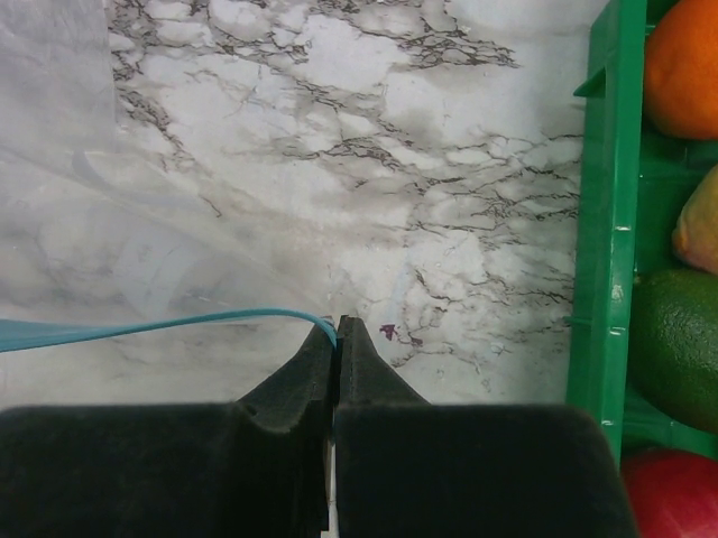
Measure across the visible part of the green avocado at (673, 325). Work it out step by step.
Actual size ≈ 6.8 cm
Endpoints: (673, 270), (673, 417)
Size in the image = 417 - 270 = 147 px
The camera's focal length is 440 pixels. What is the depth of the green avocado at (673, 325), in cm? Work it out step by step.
Distance = focal length × actual size / size in the image = 440 × 6.8 / 147 = 20.4 cm
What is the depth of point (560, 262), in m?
0.249
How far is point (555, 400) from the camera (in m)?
0.247
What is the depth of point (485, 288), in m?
0.250
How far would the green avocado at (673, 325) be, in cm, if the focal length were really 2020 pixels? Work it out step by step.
Distance = focal length × actual size / size in the image = 2020 × 6.8 / 147 = 93.4 cm
